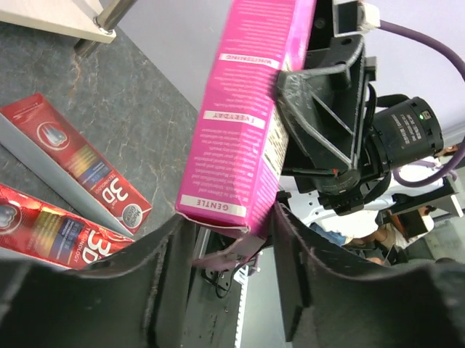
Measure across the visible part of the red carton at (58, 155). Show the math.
Actual size ≈ 19.2 cm
Endpoints: (8, 105), (134, 232)
Size in the image = √((134 - 8)² + (232 - 105)²) = 179 px
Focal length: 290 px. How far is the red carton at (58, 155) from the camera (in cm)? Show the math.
Depth = focal length · actual size / size in the image = 290 · 19.2 / 179 = 31.1 cm
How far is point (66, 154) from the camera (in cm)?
32.5
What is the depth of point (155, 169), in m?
0.485
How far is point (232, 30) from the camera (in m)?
0.134
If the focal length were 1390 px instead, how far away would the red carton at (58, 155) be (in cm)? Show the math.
Depth = focal length · actual size / size in the image = 1390 · 19.2 / 179 = 149.1 cm
